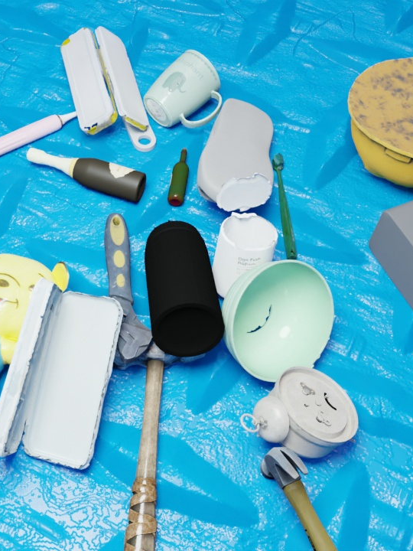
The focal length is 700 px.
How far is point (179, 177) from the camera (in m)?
1.042
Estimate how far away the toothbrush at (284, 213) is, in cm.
102.9
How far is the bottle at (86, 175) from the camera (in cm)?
104.8
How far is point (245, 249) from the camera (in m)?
0.869
